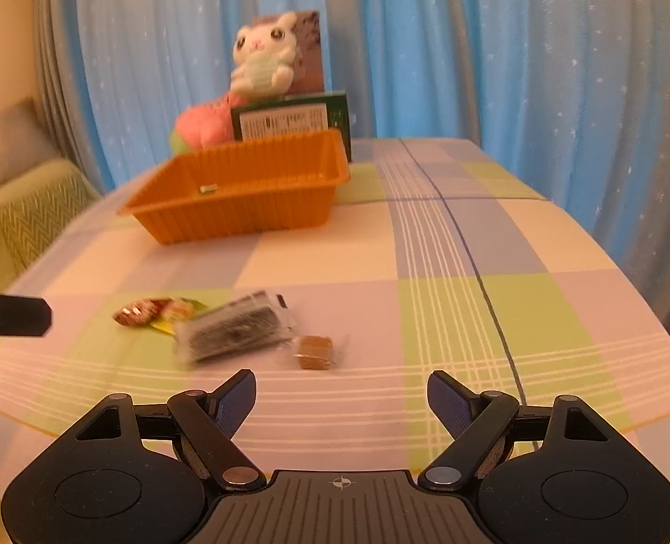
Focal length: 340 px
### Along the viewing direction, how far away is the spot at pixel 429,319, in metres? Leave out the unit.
0.248

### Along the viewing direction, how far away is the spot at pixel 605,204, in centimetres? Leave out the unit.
74.3

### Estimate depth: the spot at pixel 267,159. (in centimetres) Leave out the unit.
50.4

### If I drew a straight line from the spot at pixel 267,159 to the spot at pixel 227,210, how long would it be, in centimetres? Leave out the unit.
17.7

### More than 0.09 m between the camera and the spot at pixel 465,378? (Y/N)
Y

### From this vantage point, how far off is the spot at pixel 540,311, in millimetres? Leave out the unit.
239

